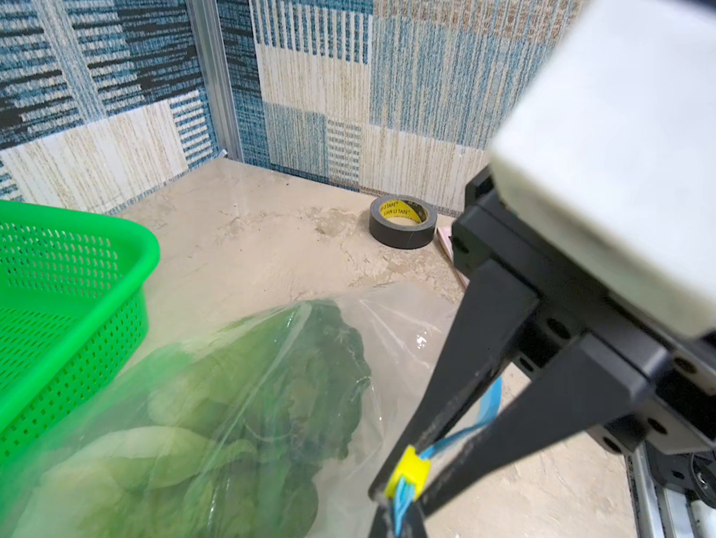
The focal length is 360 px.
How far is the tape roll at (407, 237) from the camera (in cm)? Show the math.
True size: about 10.1 cm
Edge pixels: (369, 220), (435, 224)
Size in pixels = sqrt((435 - 369)^2 + (224 - 220)^2) = 66 px
Depth = focal length * true size / size in pixels = 360 * 10.1 / 66 = 55.1 cm
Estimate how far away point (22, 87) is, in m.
0.424
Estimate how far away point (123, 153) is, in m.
0.554
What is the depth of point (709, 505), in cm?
29.3
